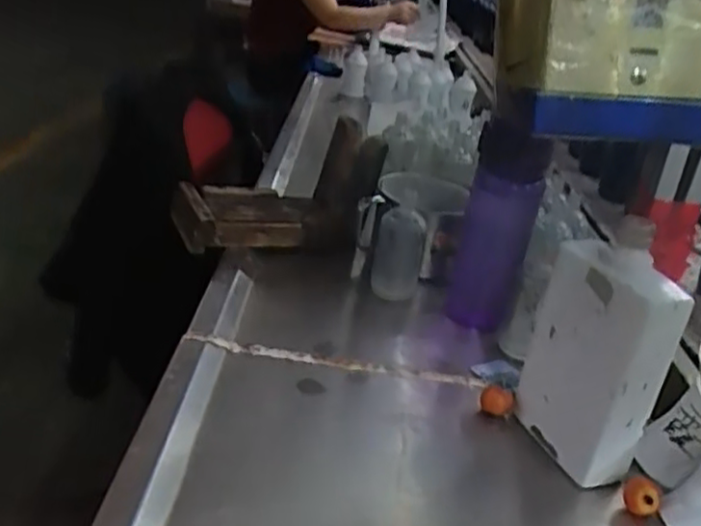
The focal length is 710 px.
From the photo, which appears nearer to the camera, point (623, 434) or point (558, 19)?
point (558, 19)

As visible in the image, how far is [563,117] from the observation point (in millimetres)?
499

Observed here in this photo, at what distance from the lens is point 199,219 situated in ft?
2.711

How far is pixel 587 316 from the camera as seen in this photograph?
1.756 ft

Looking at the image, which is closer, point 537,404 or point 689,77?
point 689,77

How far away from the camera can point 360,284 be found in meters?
0.796

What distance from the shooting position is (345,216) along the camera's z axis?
900 millimetres

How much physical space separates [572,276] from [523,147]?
5.73 inches

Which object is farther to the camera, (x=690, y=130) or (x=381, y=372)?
(x=381, y=372)

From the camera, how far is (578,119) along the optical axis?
50.5 centimetres

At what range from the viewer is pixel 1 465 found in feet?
5.219

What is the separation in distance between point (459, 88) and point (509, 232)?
3.163 feet

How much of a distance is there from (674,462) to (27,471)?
140.2 centimetres

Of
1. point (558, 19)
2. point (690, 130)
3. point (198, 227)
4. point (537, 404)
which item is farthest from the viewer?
point (198, 227)

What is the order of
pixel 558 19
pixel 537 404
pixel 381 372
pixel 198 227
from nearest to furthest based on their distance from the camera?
pixel 558 19
pixel 537 404
pixel 381 372
pixel 198 227

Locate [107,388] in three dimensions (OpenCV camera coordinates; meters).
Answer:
(-0.495, 0.256, 1.448)

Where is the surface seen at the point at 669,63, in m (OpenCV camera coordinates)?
(0.222, -0.139, 0.489)

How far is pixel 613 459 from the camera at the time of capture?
1.832ft

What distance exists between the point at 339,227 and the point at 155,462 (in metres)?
0.435

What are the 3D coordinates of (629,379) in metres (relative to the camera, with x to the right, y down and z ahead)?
(0.207, 0.086, 0.521)

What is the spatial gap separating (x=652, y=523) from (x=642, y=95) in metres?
0.324

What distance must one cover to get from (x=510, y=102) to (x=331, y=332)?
0.290 m

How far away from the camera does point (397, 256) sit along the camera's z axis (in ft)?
2.522
